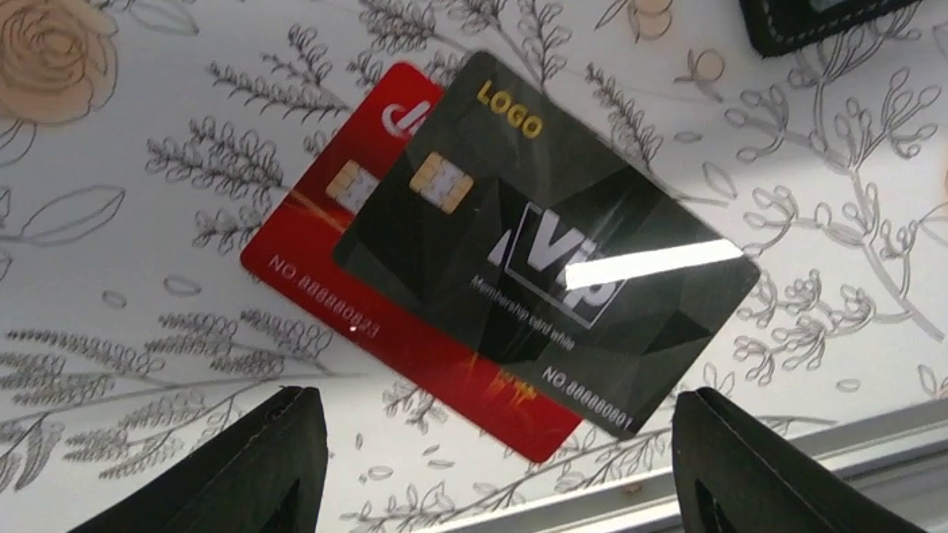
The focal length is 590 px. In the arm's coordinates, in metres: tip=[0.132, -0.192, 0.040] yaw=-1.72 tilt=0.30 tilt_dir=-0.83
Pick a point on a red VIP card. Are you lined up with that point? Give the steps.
Red VIP card: at (530, 424)
Going straight down, the gripper lands at: (471, 331)
Error right in the image ≈ 0.013 m
Error up in the image ≈ -0.025 m
Image right, in the arm's axes = (cos(yaw), sin(yaw)) = (cos(-1.72), sin(-1.72)) = (-0.149, -0.989)
Image up, in the arm's axes = (-sin(yaw), cos(yaw)) = (0.989, -0.149)
Move = error right × image right + error up × image up = 0.013 × (-0.149, -0.989) + (-0.025) × (0.989, -0.149) = (-0.027, -0.009) m
New position = tip + move = (0.132, -0.192) + (-0.027, -0.009) = (0.105, -0.201) m
Length of the move = √((-0.027)² + (-0.009)²) = 0.028 m
Lined up (within 0.02 m)? 0.028 ≥ 0.02, so no
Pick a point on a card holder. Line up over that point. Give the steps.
Card holder: at (785, 20)
Going straight down, the gripper lands at: (471, 331)
Error right in the image ≈ 0.068 m
Error up in the image ≈ 0.066 m
Image right, in the arm's axes = (cos(yaw), sin(yaw)) = (cos(-1.72), sin(-1.72)) = (-0.149, -0.989)
Image up, in the arm's axes = (-sin(yaw), cos(yaw)) = (0.989, -0.149)
Move = error right × image right + error up × image up = 0.068 × (-0.149, -0.989) + 0.066 × (0.989, -0.149) = (0.055, -0.077) m
New position = tip + move = (0.132, -0.192) + (0.055, -0.077) = (0.187, -0.269) m
Length of the move = √(0.055² + (-0.077)²) = 0.095 m
Lined up to begin with (within 0.02 m)? 0.095 ≥ 0.02, so no
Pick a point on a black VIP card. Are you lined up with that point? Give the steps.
Black VIP card: at (515, 235)
Going straight down, the gripper lands at: (471, 331)
Error right in the image ≈ 0.009 m
Error up in the image ≈ 0.022 m
Image right, in the arm's axes = (cos(yaw), sin(yaw)) = (cos(-1.72), sin(-1.72)) = (-0.149, -0.989)
Image up, in the arm's axes = (-sin(yaw), cos(yaw)) = (0.989, -0.149)
Move = error right × image right + error up × image up = 0.009 × (-0.149, -0.989) + 0.022 × (0.989, -0.149) = (0.020, -0.012) m
New position = tip + move = (0.132, -0.192) + (0.020, -0.012) = (0.152, -0.204) m
Length of the move = √(0.020² + (-0.012)²) = 0.023 m
Lined up (within 0.02 m)? 0.023 ≥ 0.02, so no
